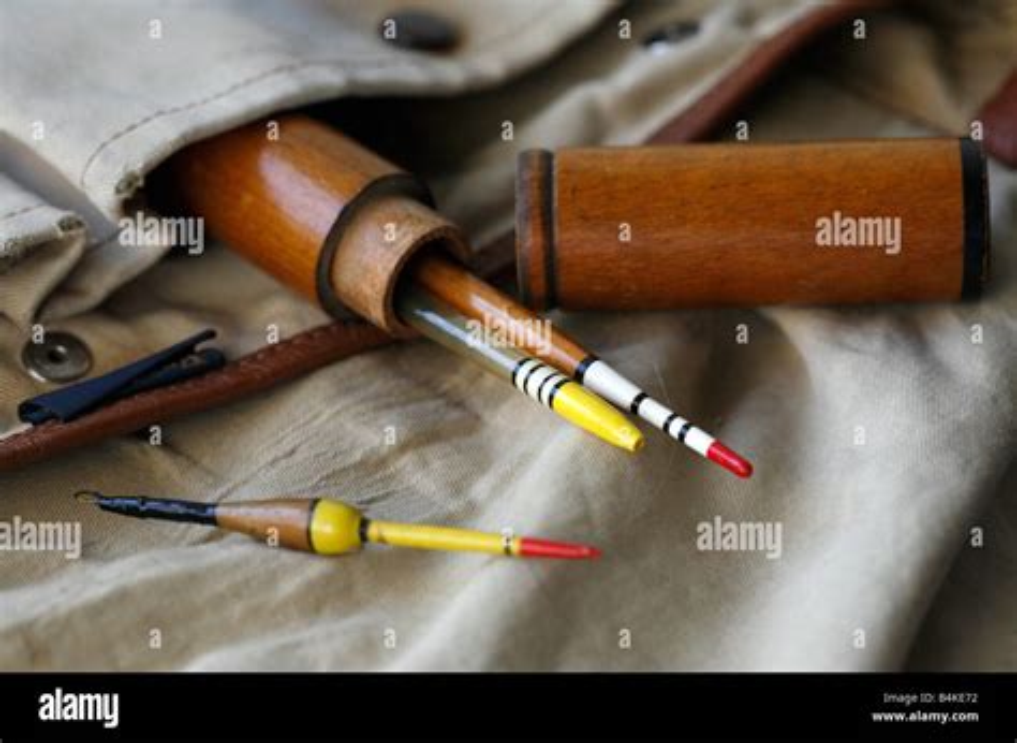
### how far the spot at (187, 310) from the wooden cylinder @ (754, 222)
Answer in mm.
132 millimeters

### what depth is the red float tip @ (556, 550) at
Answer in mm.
528 millimeters

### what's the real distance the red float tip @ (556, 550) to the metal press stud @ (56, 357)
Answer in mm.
132 millimeters

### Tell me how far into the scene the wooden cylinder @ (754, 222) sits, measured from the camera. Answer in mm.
581 millimeters

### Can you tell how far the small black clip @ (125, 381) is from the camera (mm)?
578 millimeters

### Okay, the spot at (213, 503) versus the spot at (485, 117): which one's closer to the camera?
the spot at (213, 503)

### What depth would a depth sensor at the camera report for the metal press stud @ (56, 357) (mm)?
591 millimeters

